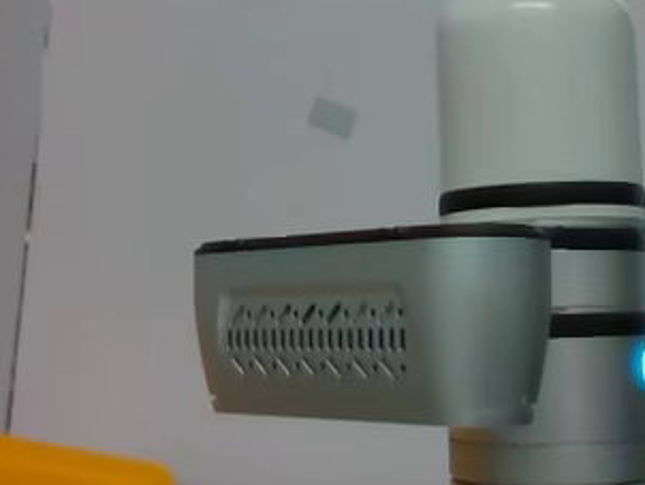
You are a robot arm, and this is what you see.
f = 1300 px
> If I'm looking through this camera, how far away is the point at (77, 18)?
893 millimeters
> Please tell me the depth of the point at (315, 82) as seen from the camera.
857 millimeters
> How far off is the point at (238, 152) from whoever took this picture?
874 millimeters
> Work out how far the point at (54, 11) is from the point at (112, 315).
210 millimeters
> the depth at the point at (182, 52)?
878 millimeters
